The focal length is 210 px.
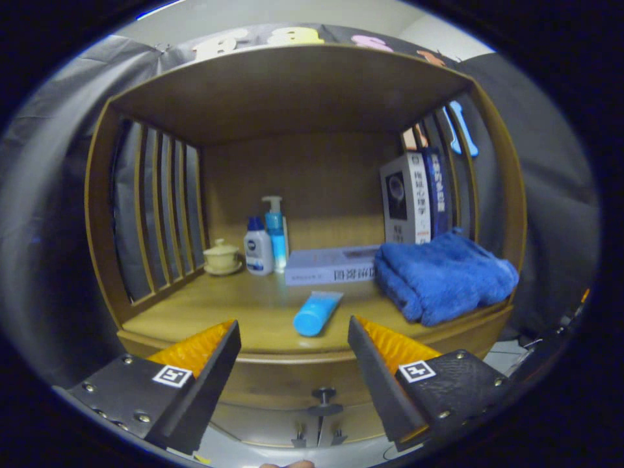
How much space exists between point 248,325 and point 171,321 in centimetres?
11.1

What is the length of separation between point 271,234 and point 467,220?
371mm

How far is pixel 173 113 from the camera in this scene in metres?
0.247

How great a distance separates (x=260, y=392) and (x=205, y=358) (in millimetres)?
141

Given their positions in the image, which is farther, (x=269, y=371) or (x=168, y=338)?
(x=168, y=338)

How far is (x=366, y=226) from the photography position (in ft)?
1.662

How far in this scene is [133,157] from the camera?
462 mm

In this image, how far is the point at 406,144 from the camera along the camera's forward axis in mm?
459

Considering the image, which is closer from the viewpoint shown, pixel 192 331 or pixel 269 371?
pixel 269 371

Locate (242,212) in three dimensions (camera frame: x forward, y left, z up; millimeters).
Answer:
(493, 166, 62)

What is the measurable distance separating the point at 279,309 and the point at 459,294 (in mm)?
218

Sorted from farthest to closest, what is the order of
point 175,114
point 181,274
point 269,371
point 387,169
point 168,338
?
point 387,169, point 181,274, point 175,114, point 168,338, point 269,371

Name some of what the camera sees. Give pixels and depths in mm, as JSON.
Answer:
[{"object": "towel", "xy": [446, 277], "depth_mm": 188}]

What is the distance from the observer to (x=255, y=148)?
18.67 inches

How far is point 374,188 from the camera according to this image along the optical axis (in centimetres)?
49.6

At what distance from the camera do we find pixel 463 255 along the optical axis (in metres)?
0.241

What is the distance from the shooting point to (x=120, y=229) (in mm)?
463

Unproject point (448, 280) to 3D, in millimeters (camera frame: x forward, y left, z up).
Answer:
(182, -143, -52)
